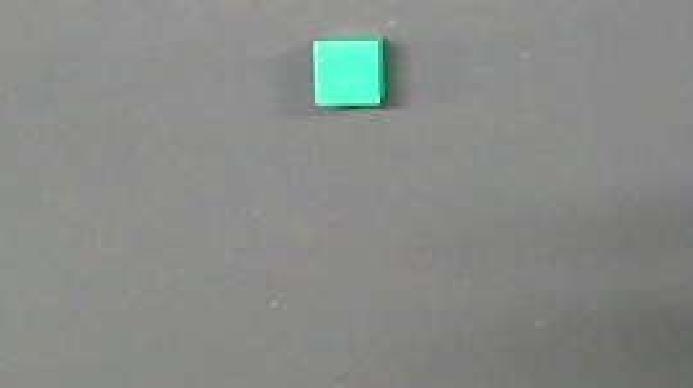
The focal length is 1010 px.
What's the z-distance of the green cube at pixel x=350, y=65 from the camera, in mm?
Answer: ~555 millimeters
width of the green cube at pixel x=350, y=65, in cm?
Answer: ~3.9 centimeters
